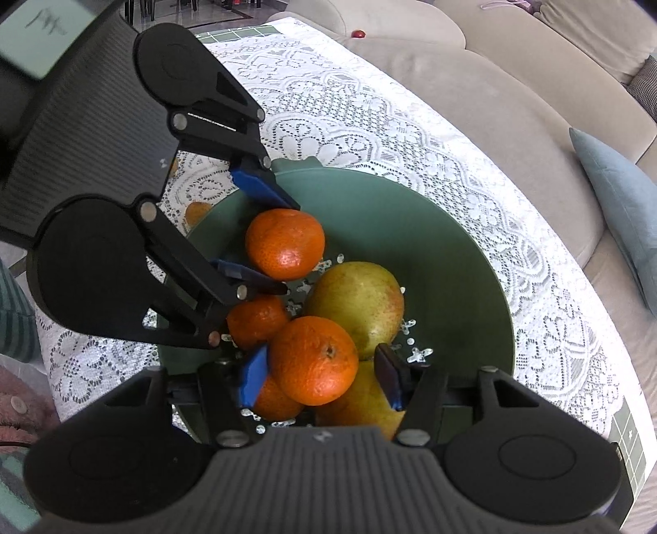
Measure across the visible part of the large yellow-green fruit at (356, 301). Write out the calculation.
True size ≈ 5.6 cm
Edge pixels: (323, 274), (396, 333)
Size in pixels = sqrt((396 - 323)^2 + (333 - 274)^2) = 94 px
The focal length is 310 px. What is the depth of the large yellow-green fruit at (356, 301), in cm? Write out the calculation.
Depth = focal length * true size / size in pixels = 310 * 5.6 / 94 = 18.5 cm
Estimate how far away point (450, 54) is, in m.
0.62
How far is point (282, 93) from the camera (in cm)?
36.7
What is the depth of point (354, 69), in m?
0.45
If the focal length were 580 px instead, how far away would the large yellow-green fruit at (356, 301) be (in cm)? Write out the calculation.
Depth = focal length * true size / size in pixels = 580 * 5.6 / 94 = 34.6 cm
